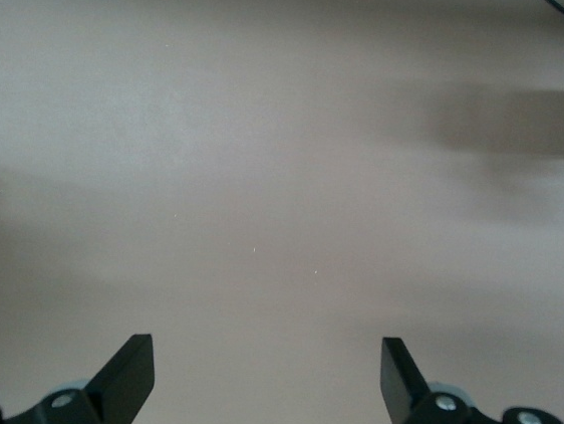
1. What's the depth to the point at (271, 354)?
~601 mm
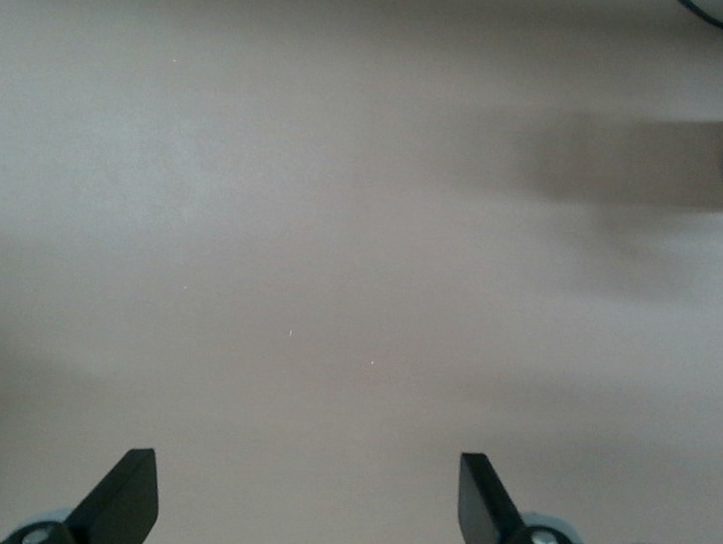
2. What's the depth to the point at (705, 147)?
~569 mm
